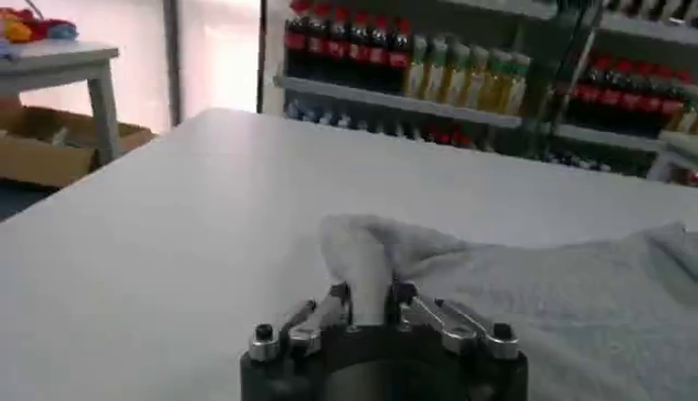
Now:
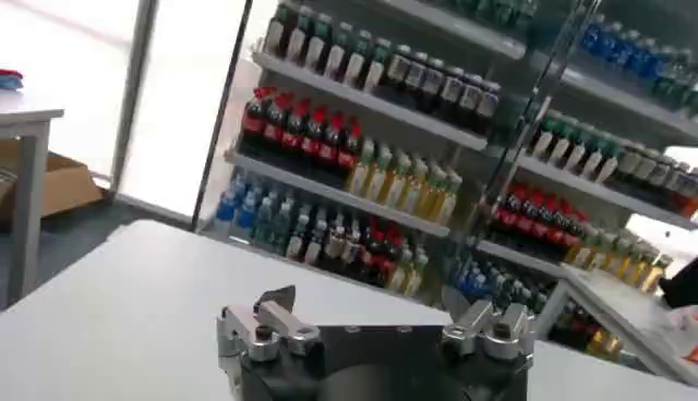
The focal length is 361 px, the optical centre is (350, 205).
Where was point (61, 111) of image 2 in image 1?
[116, 50]
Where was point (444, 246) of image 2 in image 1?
[516, 141]
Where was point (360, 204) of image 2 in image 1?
[419, 107]
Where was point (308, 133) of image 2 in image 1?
[353, 39]
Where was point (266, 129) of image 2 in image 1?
[310, 43]
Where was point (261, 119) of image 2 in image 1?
[303, 33]
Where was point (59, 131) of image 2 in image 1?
[118, 100]
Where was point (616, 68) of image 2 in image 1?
out of view
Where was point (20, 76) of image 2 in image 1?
[72, 26]
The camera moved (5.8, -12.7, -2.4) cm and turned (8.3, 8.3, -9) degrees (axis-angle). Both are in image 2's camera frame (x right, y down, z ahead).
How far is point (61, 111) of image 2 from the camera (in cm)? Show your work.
In image 1: (116, 50)
Lens distortion: small
Corrected for the turn = (116, 50) rotated by (-8.3, -8.3, 9) degrees = (77, 56)
Shift in y = 56 - 111 = -55 px
Pixels from centre = 56 - 205 = -149 px
Depth = (focal length * move down - pixels from centre * move ahead) / shift = (361 * (-12.7) - (-149) * (-2.4)) / (-55) = (-4584.7 - 357.6) / (-55) = -4942.3 / (-55) = 89.9 cm
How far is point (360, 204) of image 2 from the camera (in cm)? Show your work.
In image 1: (419, 107)
Lens distortion: small
Corrected for the turn = (419, 107) rotated by (-8.3, -8.3, 9) degrees = (375, 170)
Shift in y = 170 - 204 = -34 px
Pixels from centre = 170 - 205 = -35 px
Depth = (focal length * move down - pixels from centre * move ahead) / shift = (361 * (-12.7) - (-35) * (-2.4)) / (-34) = (-4584.7 - 84) / (-34) = -4668.7 / (-34) = 137.3 cm
